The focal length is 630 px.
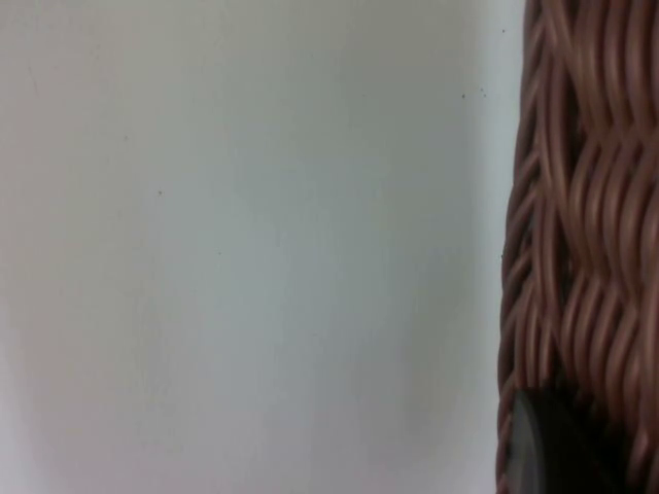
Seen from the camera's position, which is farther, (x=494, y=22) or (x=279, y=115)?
(x=494, y=22)

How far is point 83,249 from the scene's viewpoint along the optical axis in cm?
22.0

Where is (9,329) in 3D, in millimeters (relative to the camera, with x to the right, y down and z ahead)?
(-108, 24, 213)

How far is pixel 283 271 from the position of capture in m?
0.257

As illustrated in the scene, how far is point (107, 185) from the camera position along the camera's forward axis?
221 mm

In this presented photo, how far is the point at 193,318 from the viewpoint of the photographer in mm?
242

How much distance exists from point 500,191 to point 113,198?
0.178m

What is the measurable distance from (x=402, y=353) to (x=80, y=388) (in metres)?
0.138

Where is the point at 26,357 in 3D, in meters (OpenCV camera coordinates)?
(-0.104, 0.034, 0.217)

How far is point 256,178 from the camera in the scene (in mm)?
246

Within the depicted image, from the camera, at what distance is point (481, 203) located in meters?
0.300

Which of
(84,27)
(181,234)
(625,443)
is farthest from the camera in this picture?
(181,234)

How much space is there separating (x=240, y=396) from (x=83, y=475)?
6.3 cm

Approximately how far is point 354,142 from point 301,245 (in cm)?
4.9

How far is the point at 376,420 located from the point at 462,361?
53 millimetres

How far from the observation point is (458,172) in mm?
291

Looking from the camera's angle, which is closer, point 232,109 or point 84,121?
point 84,121

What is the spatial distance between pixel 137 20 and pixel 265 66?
48 millimetres

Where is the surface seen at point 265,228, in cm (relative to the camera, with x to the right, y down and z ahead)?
(-2.7, -1.2, 25.0)

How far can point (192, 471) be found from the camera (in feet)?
0.824

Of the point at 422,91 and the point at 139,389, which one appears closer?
the point at 139,389

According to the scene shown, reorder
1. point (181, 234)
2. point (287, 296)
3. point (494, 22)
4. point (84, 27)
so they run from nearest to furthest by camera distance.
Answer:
point (84, 27) → point (181, 234) → point (287, 296) → point (494, 22)

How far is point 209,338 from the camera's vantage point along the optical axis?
0.808 ft
